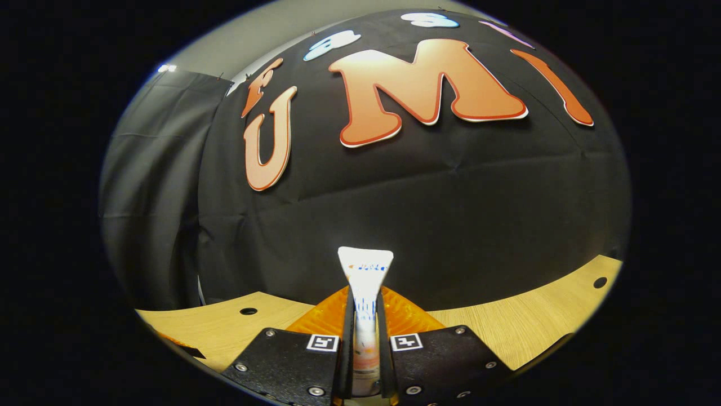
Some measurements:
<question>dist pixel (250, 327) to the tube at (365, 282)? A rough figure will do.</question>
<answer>~36 centimetres</answer>
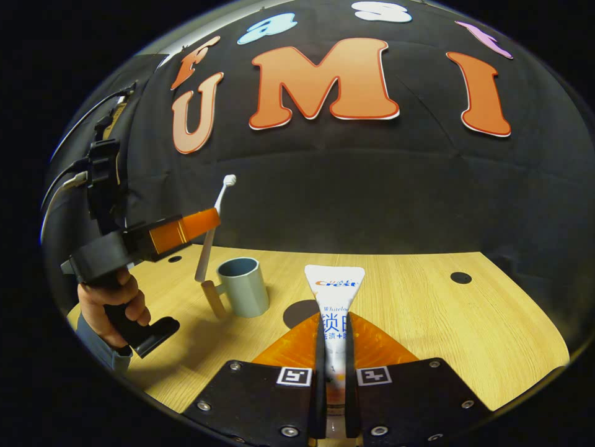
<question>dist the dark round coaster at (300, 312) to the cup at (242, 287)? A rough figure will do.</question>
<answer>~11 centimetres</answer>
